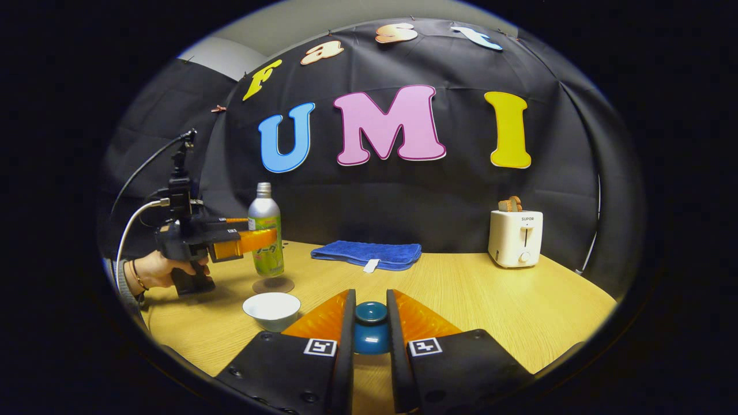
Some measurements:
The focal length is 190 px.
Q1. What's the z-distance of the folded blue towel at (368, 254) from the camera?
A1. 605 millimeters

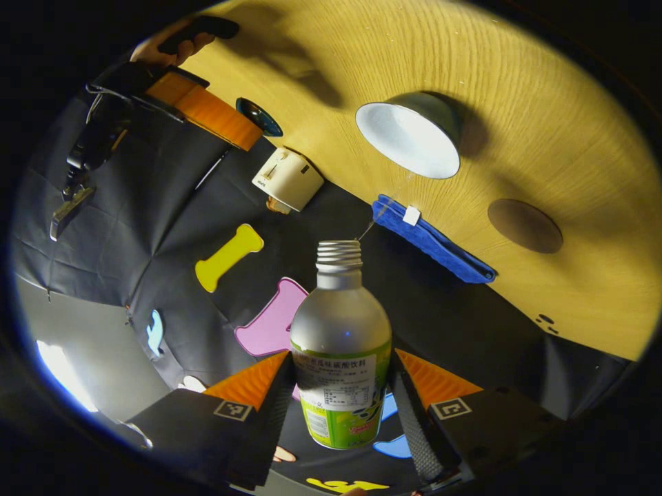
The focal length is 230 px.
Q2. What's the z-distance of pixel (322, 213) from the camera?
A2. 711 millimeters

